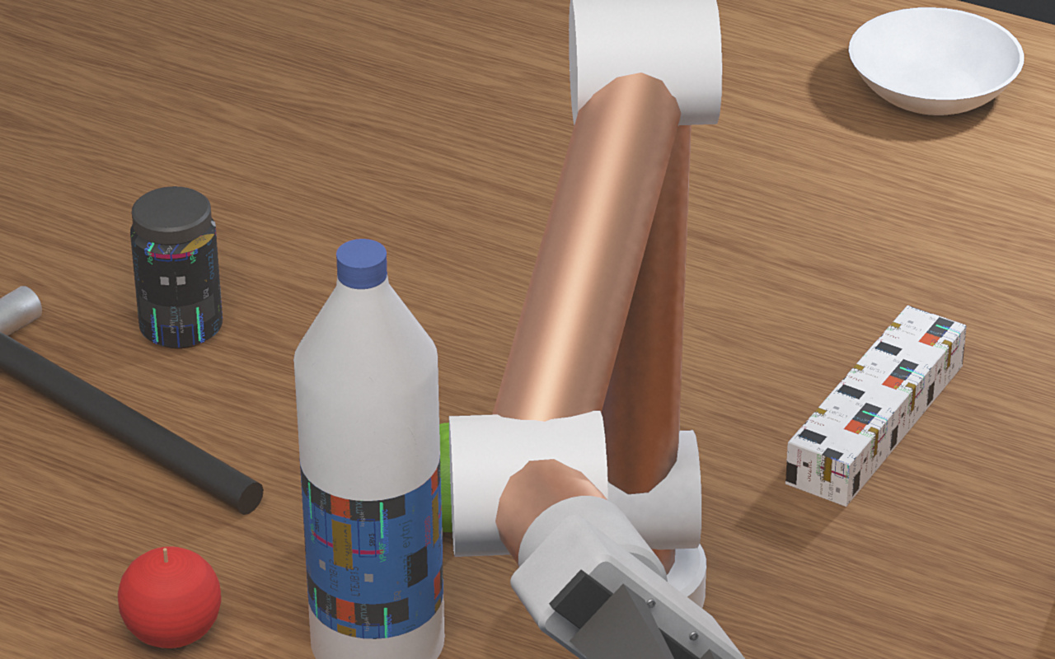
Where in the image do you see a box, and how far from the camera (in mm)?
(875,405), 2191 mm

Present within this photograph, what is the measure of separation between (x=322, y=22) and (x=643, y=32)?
930 mm

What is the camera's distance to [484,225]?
7.992 feet

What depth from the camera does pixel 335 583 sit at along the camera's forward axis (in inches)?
77.83

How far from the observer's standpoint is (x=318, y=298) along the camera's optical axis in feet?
7.740

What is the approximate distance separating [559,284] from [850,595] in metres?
0.457

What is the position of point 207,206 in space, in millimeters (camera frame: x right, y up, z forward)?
(-232, 89, 2264)

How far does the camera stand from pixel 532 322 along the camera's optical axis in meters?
1.727

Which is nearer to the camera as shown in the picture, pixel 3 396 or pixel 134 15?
pixel 3 396

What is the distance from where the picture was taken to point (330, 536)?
6.414 ft

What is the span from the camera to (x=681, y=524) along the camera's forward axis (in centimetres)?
200.3

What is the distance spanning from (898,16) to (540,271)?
0.951 metres

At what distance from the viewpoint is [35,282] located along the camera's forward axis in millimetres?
2376

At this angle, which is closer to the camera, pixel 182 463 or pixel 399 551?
pixel 399 551

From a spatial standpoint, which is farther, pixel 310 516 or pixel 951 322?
pixel 951 322

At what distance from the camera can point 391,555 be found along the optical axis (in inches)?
77.05

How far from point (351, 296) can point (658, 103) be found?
22.8 cm

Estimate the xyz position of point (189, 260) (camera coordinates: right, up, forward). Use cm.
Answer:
(-24.4, 5.0, 225.8)

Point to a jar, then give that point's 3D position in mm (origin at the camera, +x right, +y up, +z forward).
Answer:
[175,267], at (-254, 45, 2258)
